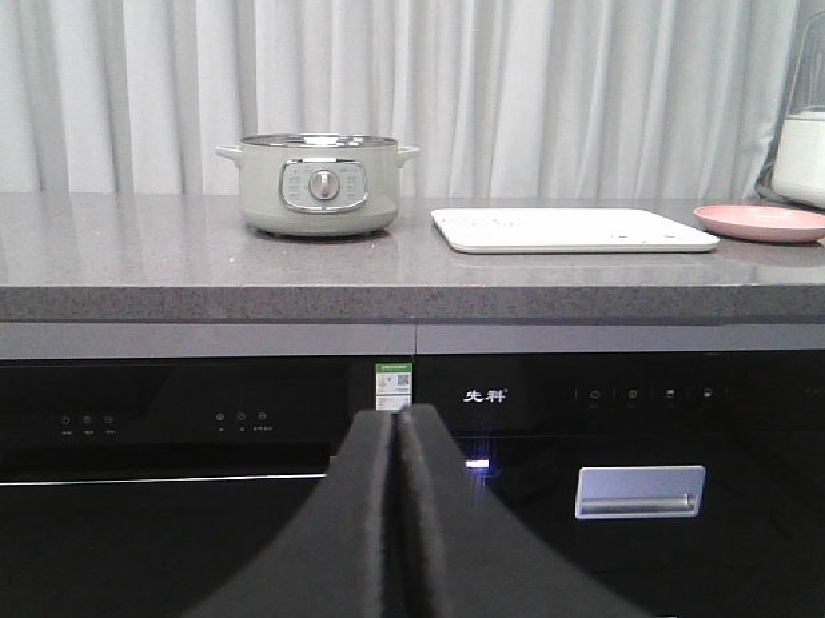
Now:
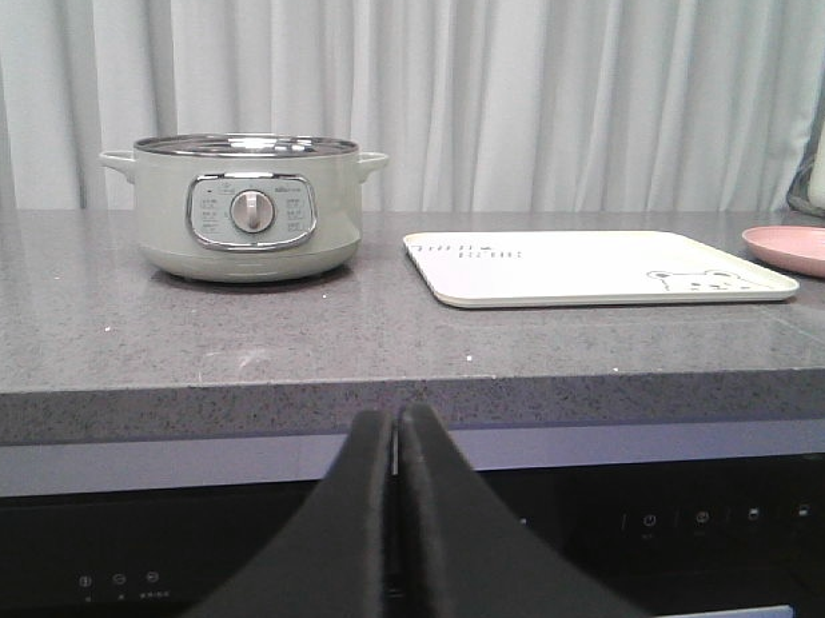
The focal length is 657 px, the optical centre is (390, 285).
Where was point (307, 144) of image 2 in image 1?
[360, 141]
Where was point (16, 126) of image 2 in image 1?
[136, 128]
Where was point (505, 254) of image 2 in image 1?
[508, 223]
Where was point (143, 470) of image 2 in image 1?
[260, 341]
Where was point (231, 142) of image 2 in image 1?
[306, 139]
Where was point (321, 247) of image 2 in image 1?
[370, 212]
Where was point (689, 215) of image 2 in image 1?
[671, 201]
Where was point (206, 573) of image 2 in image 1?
[296, 415]
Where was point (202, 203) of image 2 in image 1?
[290, 179]
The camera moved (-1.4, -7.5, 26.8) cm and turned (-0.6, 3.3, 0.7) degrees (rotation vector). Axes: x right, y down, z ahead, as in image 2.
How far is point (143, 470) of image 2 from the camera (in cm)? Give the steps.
Same point in image 1: (260, 341)
Lens distortion: small
Without the rotation = (260, 341) rotated by (0.6, -3.3, -0.7) degrees = (221, 337)
Disparity in y = 337 − 470 = -133 px
Pixels from centre = 337 − 285 = 52 px
Depth = (focal length × move down − pixels from centre × move ahead) ÷ disparity = (657 × (-7.5) − 52 × 26.8) ÷ (-133) = (-4927.5 − 1393.6) ÷ (-133) = -6321.1 ÷ (-133) = 47.5 cm
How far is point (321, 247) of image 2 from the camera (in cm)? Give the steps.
Same point in image 1: (370, 212)
Lens distortion: small
Without the rotation = (370, 212) rotated by (0.6, -3.3, -0.7) degrees = (331, 205)
Disparity in y = 205 − 247 = -42 px
Pixels from centre = 205 − 285 = -80 px
Depth = (focal length × move down − pixels from centre × move ahead) ÷ disparity = (657 × (-7.5) − (-80) × 26.8) ÷ (-42) = (-4927.5 − (-2144)) ÷ (-42) = -2783.5 ÷ (-42) = 66.3 cm
